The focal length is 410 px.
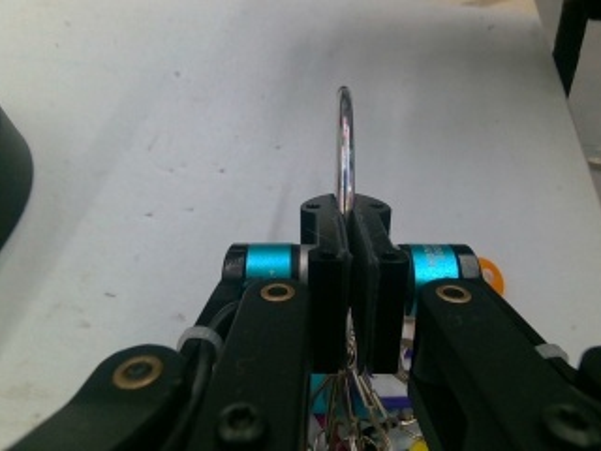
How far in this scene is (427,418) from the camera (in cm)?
7.2

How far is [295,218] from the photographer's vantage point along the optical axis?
19.7cm

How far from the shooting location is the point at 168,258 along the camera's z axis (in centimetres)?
18.4

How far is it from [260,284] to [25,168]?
183mm

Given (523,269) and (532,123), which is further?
(532,123)

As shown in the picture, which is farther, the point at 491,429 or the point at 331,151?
the point at 331,151

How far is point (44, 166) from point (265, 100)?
0.125 m

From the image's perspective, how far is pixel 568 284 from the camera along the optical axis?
0.593ft

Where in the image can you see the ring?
(344,141)

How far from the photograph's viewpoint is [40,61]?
0.262 meters

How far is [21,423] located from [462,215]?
20.3 centimetres

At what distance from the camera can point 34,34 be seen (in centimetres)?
27.7

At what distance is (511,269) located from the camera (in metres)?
0.184

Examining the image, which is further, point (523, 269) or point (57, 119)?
point (57, 119)

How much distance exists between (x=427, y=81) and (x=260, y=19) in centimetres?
12.7

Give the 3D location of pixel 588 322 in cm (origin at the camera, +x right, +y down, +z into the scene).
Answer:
(12.3, 4.1, 17.1)

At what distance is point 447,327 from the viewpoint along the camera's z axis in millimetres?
65

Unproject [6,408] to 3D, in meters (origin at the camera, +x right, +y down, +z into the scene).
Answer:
(-0.108, 0.067, 0.150)
